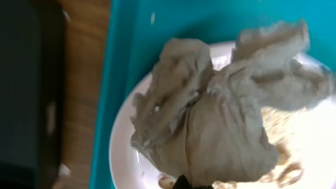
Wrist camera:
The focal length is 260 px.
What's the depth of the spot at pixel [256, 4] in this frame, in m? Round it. About 0.17 metres from the camera.
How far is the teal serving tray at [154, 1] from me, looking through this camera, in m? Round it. Close to 0.17 metres.
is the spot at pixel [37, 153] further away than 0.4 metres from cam No.
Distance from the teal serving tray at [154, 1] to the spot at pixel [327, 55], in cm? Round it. It comes to 12 centimetres.
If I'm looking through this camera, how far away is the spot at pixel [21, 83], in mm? The spot at pixel [21, 83] sits about 210 millimetres away.
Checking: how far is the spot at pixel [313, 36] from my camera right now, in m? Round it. Close to 0.17 metres.
